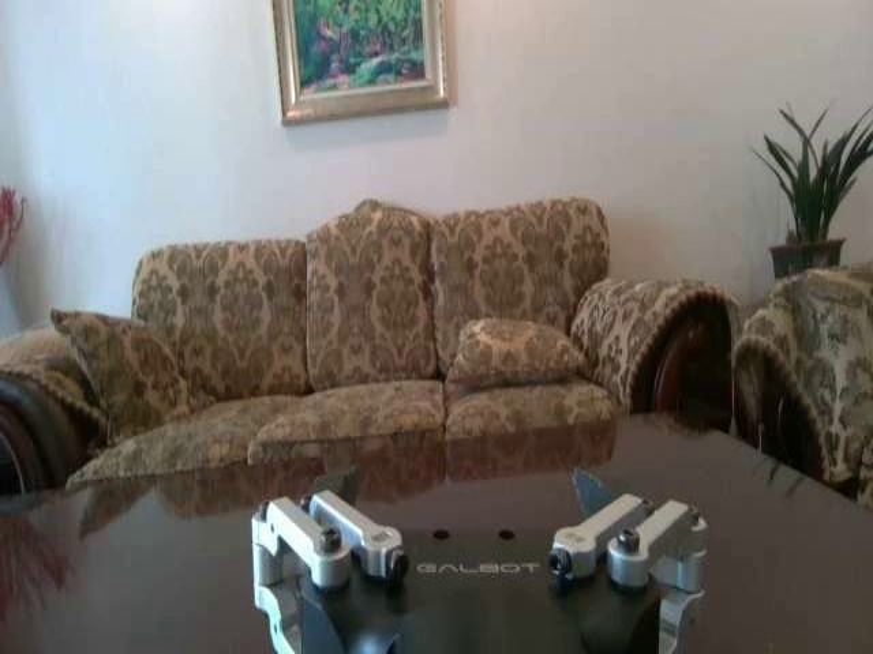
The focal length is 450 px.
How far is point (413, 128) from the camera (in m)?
2.10
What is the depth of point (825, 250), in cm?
185.0
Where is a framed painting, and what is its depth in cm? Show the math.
Pixel: (356, 57)
Edges: (278, 62), (445, 54)
Apparent span = √((445 − 278)² + (62 − 54)²) = 167 px
Actual span ≈ 77.6 cm
Depth = focal length × actual span ÷ apparent span = 450 × 77.6 ÷ 167 = 209.1 cm
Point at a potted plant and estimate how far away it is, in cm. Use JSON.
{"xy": [816, 177], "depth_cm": 187.5}
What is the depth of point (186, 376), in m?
1.71
